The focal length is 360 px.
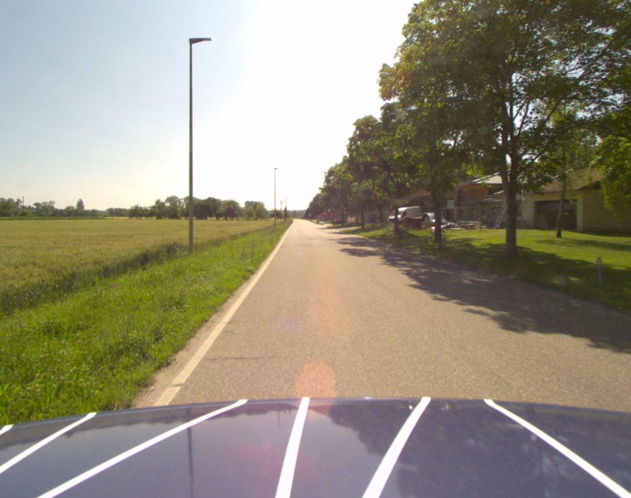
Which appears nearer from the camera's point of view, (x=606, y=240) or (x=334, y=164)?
(x=606, y=240)

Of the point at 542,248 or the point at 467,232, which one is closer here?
the point at 542,248

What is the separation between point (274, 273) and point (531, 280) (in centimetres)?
707

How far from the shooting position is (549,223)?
32935mm

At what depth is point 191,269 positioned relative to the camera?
34.7 ft

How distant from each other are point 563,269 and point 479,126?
5182 millimetres

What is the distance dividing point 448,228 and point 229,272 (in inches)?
1000

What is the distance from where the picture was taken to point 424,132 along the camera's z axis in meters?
10.6

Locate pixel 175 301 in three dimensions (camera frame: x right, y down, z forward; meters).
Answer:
(-2.29, 0.84, 5.83)

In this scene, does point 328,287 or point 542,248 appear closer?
point 328,287

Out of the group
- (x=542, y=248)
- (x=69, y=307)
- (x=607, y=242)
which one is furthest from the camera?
(x=607, y=242)

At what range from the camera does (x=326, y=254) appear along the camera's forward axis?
15700 mm

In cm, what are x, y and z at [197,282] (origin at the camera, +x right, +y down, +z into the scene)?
(-276, 74, 832)

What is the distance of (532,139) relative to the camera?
11.8 m

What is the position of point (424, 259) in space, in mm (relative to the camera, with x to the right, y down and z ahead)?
(4350, 382, 14544)

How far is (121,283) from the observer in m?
8.39

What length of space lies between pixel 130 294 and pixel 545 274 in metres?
11.0

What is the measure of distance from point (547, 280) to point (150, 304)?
9689mm

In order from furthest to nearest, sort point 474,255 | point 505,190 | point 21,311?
point 474,255, point 505,190, point 21,311

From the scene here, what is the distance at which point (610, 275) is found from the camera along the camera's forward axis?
33.5 feet

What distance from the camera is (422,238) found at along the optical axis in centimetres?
2508

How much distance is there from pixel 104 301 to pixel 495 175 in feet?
44.3

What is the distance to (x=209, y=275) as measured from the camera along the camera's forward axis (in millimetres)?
9326
